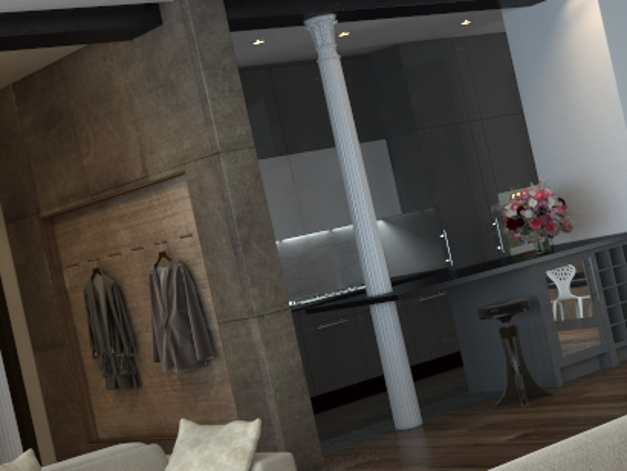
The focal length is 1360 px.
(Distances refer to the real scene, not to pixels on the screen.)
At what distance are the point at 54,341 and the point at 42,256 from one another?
25.5 inches

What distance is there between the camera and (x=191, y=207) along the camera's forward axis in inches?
339

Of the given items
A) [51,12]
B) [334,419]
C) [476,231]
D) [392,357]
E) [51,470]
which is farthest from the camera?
[476,231]

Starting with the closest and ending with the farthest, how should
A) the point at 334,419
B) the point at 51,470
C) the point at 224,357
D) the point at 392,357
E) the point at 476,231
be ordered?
the point at 51,470 < the point at 224,357 < the point at 392,357 < the point at 334,419 < the point at 476,231

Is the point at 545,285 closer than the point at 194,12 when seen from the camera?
No

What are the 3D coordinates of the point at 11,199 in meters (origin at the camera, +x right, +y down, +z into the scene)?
(-2.28, -0.27, 10.24)

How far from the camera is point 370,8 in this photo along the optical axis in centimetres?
945

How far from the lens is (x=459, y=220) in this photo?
12482 millimetres

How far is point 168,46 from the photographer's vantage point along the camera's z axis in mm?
8334

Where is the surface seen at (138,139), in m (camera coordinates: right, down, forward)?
(-1.13, -0.62, 8.76)

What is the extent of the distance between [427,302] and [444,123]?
67.0 inches

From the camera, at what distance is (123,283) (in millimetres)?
9410

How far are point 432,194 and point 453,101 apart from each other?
0.97m

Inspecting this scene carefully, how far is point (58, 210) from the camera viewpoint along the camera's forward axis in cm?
971

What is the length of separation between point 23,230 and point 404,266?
13.1ft

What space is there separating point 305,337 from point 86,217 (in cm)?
239

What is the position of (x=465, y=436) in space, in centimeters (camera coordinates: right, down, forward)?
(95, 125, 845)

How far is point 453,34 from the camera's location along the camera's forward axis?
41.3 feet

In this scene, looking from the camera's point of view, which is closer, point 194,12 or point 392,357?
point 194,12

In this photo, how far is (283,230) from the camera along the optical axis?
38.5 ft

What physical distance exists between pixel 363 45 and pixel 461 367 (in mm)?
3019

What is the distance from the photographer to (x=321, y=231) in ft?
40.2
